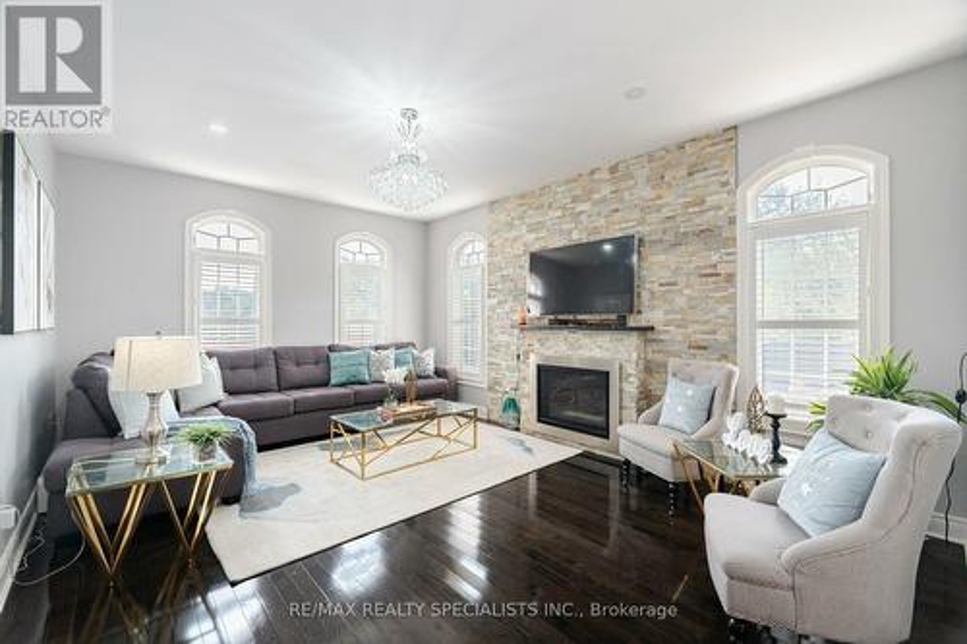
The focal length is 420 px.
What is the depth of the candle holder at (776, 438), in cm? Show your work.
Opposite edges: (775, 412), (777, 465)
Actual size ≈ 31.3 cm
Size in pixels = √((777 − 775)² + (465 − 412)²) = 53 px
Depth = focal length × actual size / size in pixels = 420 × 31.3 / 53 = 248.0 cm
